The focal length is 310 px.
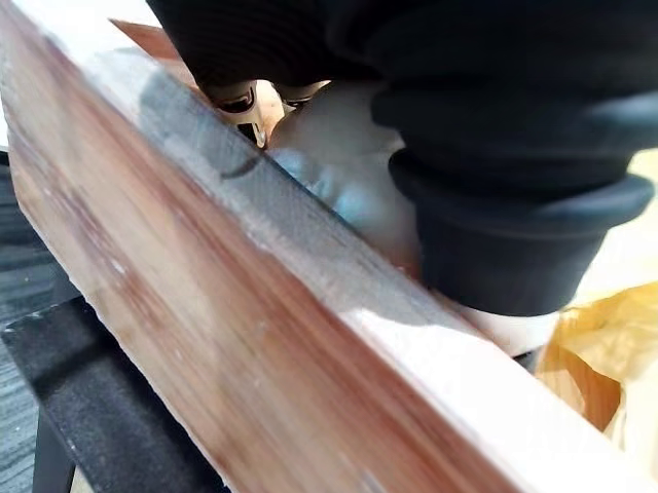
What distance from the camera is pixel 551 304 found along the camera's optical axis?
0.209 feet

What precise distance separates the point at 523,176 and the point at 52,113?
0.432 ft

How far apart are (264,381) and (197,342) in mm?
28

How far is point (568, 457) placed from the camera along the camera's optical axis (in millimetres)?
54

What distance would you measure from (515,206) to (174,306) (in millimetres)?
96

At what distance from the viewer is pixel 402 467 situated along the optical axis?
0.205ft

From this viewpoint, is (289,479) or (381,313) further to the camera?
(289,479)

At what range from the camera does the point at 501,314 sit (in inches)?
2.56

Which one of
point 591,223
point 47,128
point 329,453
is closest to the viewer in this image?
point 591,223

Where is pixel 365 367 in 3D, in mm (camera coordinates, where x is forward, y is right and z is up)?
(60, 5, -21)

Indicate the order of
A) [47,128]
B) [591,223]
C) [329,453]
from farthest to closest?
[47,128] > [329,453] > [591,223]

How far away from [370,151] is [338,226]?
0.81 inches

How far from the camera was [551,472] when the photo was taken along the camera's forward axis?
52 millimetres

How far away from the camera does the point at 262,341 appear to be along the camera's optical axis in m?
0.07

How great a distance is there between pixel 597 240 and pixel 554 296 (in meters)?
0.01

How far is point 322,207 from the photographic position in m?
0.07

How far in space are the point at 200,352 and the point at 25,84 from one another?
10.8cm

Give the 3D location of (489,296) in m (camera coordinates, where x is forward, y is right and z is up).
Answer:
(0.064, 0.031, -0.008)

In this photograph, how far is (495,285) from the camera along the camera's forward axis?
62 millimetres

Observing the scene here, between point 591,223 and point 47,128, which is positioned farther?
point 47,128

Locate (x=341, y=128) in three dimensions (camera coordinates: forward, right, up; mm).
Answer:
(78, 1, 32)

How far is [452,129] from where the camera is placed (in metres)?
0.05

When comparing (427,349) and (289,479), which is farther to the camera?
(289,479)
